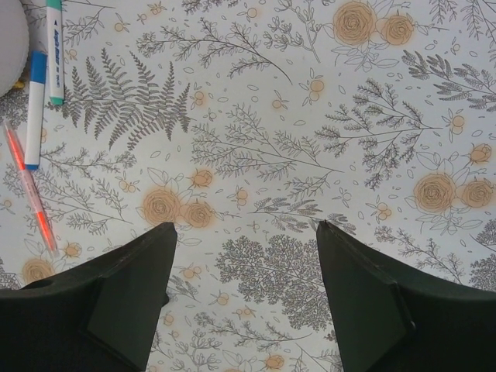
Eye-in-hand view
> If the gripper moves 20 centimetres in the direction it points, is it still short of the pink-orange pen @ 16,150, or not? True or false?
false
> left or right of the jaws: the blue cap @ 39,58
left
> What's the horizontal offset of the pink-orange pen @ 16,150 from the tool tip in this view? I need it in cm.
left by 24.8
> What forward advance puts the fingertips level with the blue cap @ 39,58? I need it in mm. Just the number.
217
